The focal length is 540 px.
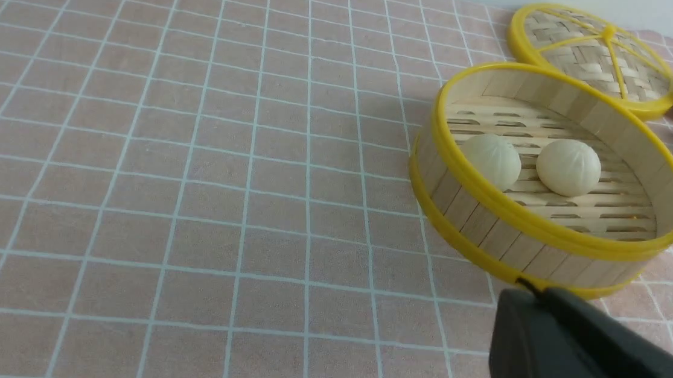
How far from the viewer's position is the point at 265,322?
35.9 centimetres

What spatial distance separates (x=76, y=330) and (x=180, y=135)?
0.186m

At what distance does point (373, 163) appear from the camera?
495 millimetres

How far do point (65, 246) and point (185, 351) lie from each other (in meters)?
0.109

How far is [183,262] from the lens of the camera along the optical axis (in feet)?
1.223

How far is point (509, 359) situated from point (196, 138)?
391 millimetres

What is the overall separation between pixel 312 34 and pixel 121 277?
373 millimetres

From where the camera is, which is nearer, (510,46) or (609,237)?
(609,237)

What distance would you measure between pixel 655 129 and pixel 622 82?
6.8 cm

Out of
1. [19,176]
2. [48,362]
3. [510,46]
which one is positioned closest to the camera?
[48,362]

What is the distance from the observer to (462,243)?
43.1 cm

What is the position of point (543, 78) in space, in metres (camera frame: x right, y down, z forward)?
(0.202, -0.108, 0.541)

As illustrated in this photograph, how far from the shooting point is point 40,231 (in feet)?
1.183

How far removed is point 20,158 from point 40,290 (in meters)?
0.117

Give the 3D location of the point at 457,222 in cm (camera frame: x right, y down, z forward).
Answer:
(9.4, 2.6, 42.5)

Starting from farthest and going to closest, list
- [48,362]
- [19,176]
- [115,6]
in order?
[115,6]
[19,176]
[48,362]

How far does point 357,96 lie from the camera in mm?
562

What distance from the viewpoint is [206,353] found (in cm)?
33.4

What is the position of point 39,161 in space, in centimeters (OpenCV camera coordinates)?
(-21.9, -2.0, 39.9)

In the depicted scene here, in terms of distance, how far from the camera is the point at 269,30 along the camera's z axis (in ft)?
1.980

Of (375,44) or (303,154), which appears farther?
(375,44)

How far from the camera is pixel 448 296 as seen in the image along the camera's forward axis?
413 millimetres

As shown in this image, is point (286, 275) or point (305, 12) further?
point (305, 12)
